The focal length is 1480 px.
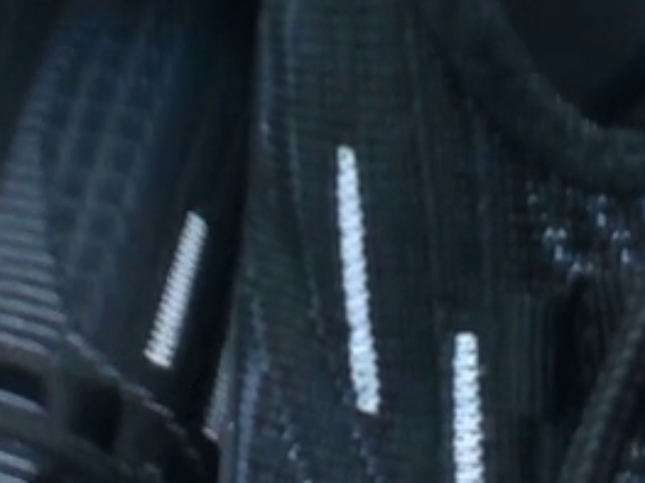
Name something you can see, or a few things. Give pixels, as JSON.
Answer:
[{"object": "shoe", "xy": [513, 342]}]

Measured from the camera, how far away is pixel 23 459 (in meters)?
0.18

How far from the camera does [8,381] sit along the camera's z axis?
18.9 cm

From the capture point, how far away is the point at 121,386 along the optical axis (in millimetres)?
192

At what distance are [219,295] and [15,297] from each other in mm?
28

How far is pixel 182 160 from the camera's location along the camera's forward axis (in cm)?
21.5

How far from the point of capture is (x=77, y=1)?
0.755 feet

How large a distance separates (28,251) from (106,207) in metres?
0.01

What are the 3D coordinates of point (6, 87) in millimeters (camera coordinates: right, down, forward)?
(-48, -24, 225)

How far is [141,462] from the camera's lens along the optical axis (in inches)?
7.43

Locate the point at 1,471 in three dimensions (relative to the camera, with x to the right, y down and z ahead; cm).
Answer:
(-3.9, 2.8, 18.1)

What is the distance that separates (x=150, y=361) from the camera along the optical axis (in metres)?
0.20

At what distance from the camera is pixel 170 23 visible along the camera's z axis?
0.23 metres

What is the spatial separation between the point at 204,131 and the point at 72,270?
0.03 m
